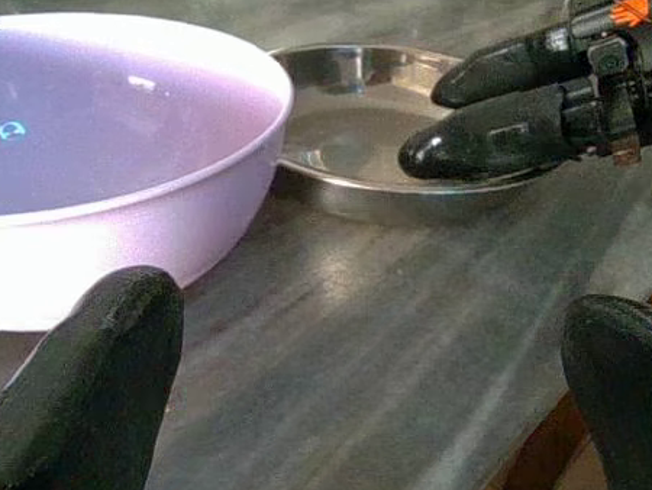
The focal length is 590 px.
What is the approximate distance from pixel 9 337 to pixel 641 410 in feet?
0.533

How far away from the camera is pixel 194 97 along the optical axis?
0.753ft

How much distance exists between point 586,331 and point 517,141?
0.140 m

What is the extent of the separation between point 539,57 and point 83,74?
181mm

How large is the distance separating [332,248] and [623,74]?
115 mm

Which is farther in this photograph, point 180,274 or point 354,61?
point 354,61

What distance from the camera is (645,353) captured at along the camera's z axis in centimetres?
7.7

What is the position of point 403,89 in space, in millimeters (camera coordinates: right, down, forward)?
(43, -86, 326)

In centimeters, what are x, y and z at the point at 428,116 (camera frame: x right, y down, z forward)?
(5.4, -6.7, 30.8)

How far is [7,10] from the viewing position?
1.410 feet

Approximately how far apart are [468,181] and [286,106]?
0.293 feet

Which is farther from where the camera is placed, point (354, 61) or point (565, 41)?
point (354, 61)

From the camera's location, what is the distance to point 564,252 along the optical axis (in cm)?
21.9

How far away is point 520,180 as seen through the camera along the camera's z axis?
0.740ft

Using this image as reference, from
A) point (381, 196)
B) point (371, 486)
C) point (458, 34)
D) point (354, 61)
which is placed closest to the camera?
point (371, 486)

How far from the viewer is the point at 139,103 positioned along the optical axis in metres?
0.232

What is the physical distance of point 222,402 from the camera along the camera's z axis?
0.506 feet

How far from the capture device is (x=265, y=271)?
20.0 centimetres

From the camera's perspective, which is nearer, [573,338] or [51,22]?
[573,338]

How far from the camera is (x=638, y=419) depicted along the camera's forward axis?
0.077 m

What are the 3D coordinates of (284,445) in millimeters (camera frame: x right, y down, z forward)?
(-10, 50, 145)

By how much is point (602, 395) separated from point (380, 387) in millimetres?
81

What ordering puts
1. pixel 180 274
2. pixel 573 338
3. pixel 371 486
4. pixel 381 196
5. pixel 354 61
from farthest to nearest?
1. pixel 354 61
2. pixel 381 196
3. pixel 180 274
4. pixel 371 486
5. pixel 573 338
